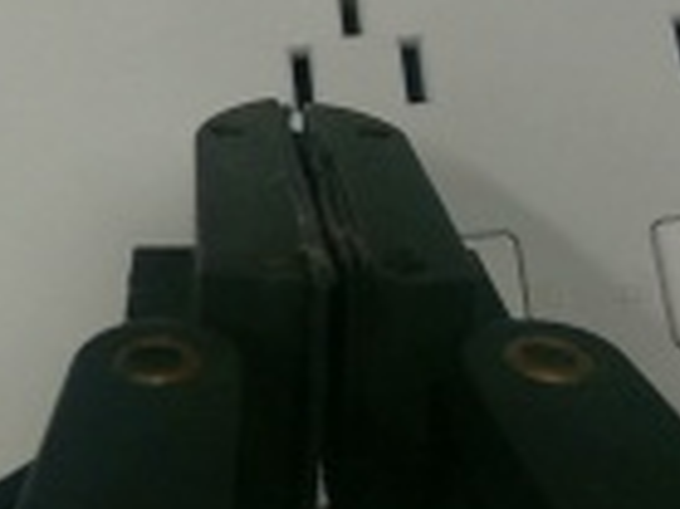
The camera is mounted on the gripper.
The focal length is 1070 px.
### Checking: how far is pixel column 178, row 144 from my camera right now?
4.8 inches

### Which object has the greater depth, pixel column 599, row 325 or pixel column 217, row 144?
pixel column 599, row 325

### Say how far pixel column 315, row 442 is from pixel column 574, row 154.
2.2 inches

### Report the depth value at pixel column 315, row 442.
3.2 inches

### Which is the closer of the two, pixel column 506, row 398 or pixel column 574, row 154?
pixel column 506, row 398

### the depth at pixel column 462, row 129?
4.9 inches

